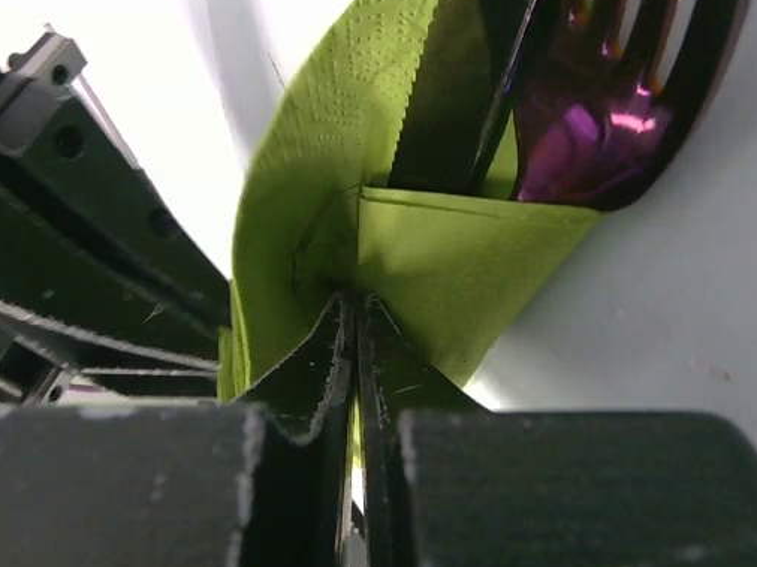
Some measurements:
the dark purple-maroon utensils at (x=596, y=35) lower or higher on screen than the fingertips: higher
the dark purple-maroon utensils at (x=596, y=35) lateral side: right
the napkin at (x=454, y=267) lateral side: right
